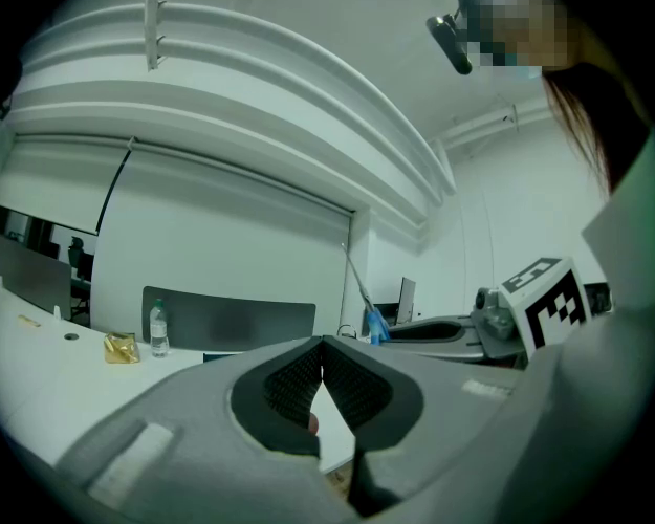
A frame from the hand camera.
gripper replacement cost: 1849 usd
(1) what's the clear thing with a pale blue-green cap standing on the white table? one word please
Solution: bottle
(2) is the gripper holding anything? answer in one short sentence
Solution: it doesn't look like it's gripping anything, though what seems to be a fingertip shows in the gap between the jaws.
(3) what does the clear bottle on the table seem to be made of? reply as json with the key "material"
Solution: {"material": "plastic"}
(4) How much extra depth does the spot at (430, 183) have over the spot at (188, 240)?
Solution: That's about 3.0 feet.
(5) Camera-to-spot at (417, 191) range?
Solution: 5.7 feet from the camera.
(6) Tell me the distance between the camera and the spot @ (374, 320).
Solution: Depth: 0.5 feet.
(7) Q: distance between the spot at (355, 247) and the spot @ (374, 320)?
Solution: Approximately 4.0 feet.
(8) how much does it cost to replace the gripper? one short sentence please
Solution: replacing the gripper costs 1849 usd.
